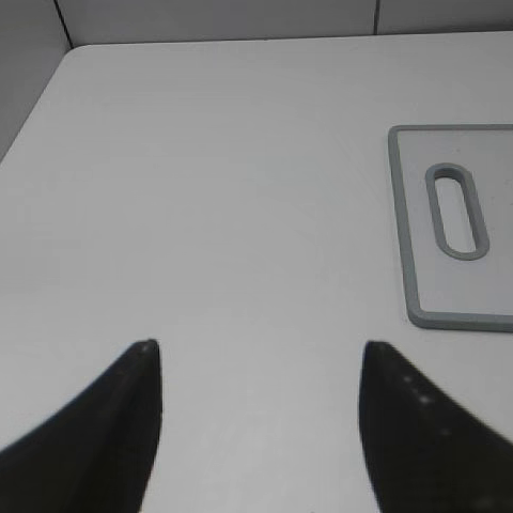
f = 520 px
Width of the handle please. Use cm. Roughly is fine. Approximately 4 centimetres
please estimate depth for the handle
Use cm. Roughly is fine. Approximately 47 centimetres
